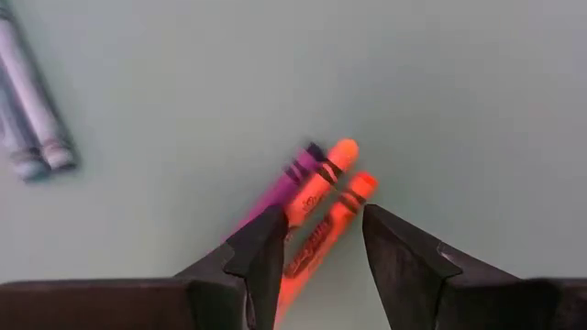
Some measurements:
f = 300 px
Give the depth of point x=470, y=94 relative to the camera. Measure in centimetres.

12.1 centimetres or so.

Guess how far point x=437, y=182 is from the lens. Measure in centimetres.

I'd estimate 12.3 centimetres.

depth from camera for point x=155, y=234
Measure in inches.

It's 4.9 inches away.

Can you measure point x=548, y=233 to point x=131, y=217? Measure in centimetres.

About 17.2 centimetres apart.

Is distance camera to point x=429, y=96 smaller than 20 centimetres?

Yes

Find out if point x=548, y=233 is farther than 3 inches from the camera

Yes

